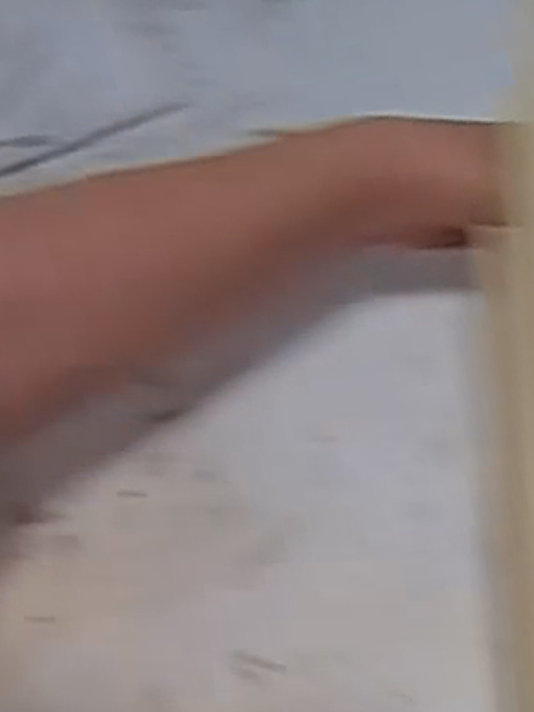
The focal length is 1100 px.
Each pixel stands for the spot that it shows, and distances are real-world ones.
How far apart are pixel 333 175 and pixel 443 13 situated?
0.255 meters

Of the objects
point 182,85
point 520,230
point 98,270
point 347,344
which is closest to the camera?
point 98,270

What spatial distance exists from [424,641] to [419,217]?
0.178 metres

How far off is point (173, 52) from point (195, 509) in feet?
0.992

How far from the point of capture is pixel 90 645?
0.473 m

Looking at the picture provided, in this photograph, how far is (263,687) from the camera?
45.5cm

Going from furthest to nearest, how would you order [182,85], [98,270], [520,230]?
[182,85] > [520,230] > [98,270]

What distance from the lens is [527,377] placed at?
1.670ft

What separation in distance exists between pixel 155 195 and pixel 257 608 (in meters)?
0.176

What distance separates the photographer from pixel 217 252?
43.9 centimetres

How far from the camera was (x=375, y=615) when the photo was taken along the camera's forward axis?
46.6 centimetres

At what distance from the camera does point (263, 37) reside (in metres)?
0.672

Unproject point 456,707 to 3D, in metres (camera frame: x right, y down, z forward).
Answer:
(0.078, 0.146, 0.442)

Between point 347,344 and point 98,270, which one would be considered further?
point 347,344

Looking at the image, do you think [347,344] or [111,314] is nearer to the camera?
[111,314]

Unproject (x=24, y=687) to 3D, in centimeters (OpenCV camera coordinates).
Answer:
(-10.2, 14.0, 46.6)

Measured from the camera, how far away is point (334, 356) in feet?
1.782

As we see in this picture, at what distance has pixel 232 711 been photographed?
45.1 centimetres

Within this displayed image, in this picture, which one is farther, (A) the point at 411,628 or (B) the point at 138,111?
(B) the point at 138,111

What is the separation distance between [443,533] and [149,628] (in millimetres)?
136

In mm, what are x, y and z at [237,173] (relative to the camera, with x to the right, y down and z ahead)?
(-10, -69, 448)

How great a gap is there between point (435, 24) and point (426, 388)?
251 millimetres

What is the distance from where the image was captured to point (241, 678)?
1.502 feet
